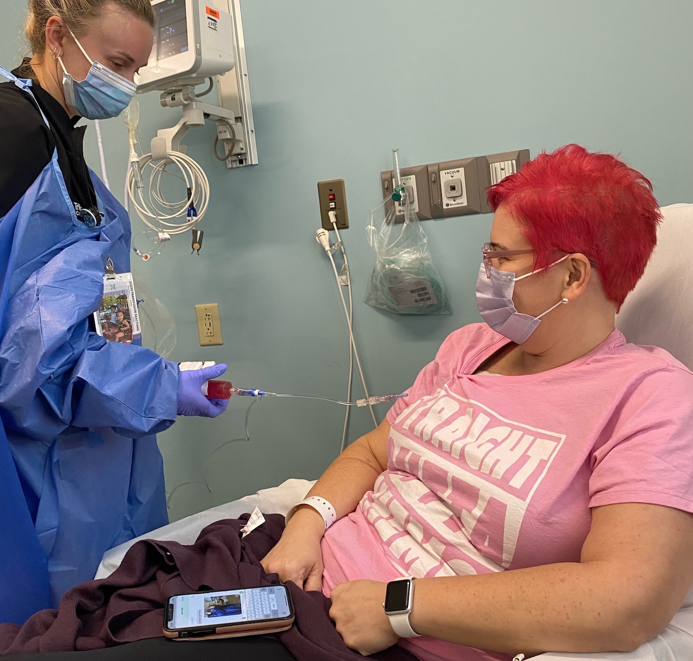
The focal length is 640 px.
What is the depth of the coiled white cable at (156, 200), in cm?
194.1
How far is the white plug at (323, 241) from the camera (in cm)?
191.1
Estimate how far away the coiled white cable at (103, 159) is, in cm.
202.9
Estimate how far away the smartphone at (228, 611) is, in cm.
96.5
